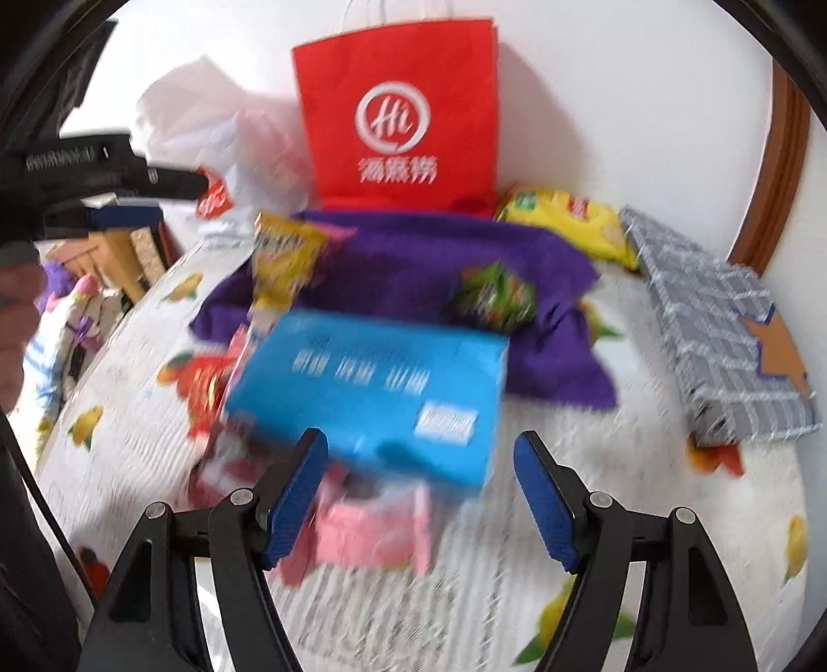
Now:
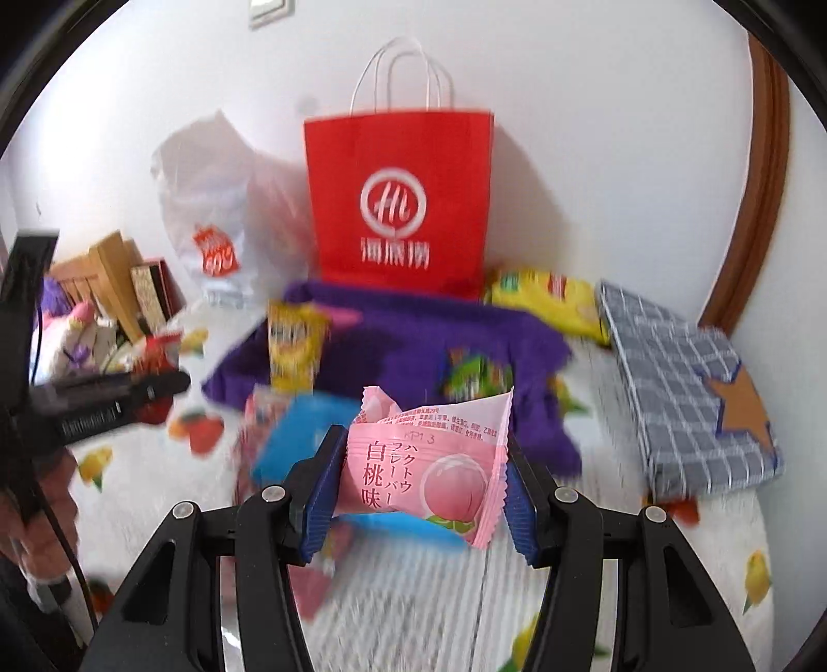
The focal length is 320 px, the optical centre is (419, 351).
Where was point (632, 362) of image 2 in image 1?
[667, 284]
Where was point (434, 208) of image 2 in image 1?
[438, 119]
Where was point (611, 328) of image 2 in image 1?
[639, 251]
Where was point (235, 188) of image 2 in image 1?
[224, 123]
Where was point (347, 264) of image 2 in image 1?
[347, 189]
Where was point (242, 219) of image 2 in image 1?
[233, 156]
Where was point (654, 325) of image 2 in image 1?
[683, 256]
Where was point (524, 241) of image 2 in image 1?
[540, 162]
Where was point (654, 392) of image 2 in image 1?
[692, 321]
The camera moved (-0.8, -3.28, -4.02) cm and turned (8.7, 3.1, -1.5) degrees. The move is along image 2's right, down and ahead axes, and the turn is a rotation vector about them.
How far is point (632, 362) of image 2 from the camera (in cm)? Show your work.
Match in image 1: (667, 284)
Lens distortion: too large to triangulate
Depth by eye: about 29.8 cm
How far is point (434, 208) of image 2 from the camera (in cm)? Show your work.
Match in image 1: (438, 119)
Lens distortion: too large to triangulate
Depth by eye: about 34.3 cm
